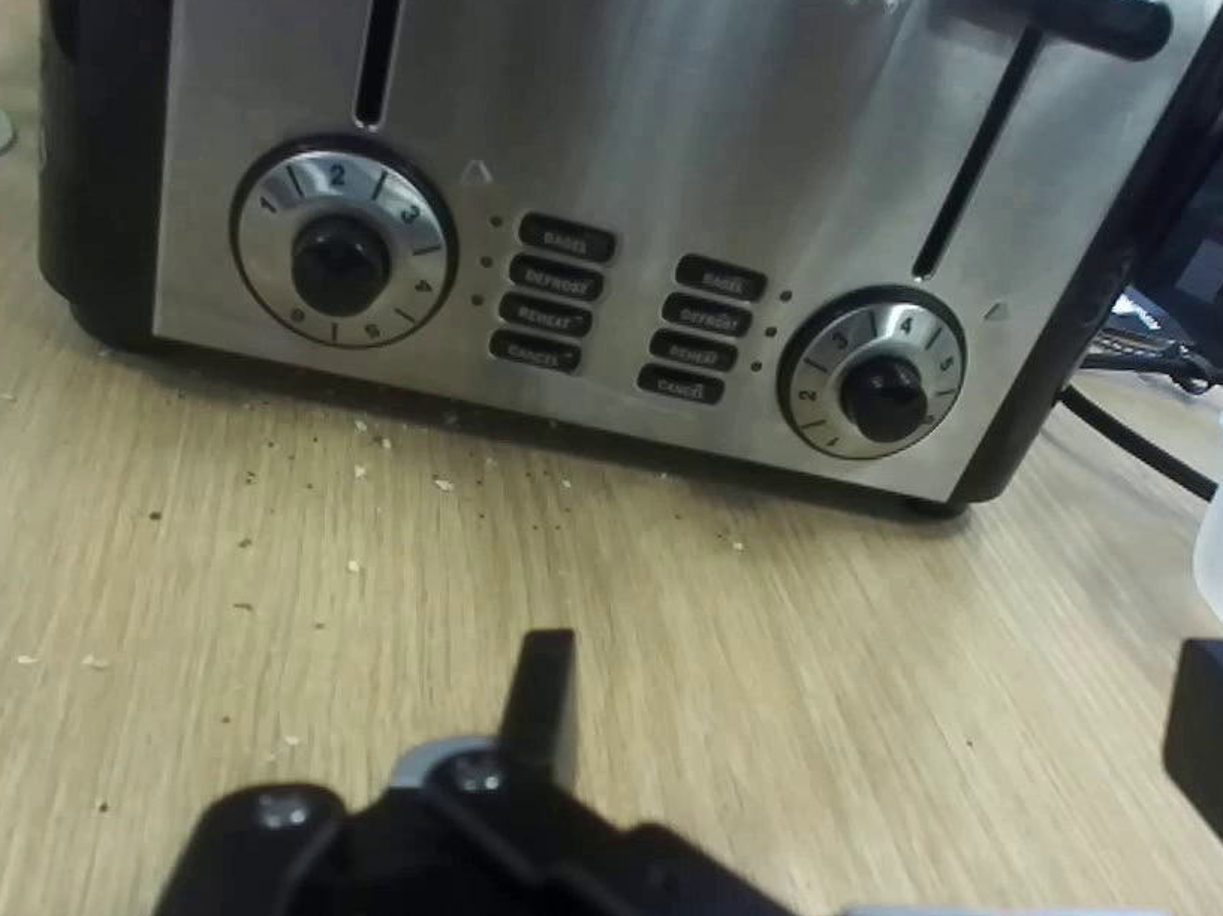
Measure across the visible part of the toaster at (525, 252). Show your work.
Real span ~ 27.8 cm
Edges: (41, 252), (1139, 252)
Span in the image = 1139 - 41 = 1098 px
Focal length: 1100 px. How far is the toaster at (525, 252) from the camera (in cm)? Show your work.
Distance = focal length * real span / span in the image = 1100 * 27.8 / 1098 = 27.9 cm
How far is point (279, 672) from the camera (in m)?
0.217
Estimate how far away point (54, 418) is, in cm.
25.7
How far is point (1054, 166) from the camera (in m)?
0.271
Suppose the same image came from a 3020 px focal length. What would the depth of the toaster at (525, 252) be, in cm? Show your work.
Distance = focal length * real span / span in the image = 3020 * 27.8 / 1098 = 76.5 cm
